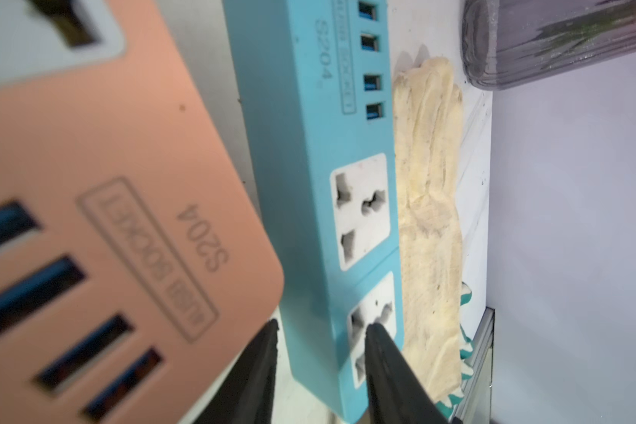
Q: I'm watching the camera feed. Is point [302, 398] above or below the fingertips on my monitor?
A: Below.
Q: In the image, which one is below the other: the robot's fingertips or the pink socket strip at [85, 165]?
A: The robot's fingertips.
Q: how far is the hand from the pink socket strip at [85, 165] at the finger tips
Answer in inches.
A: 3.4 inches.
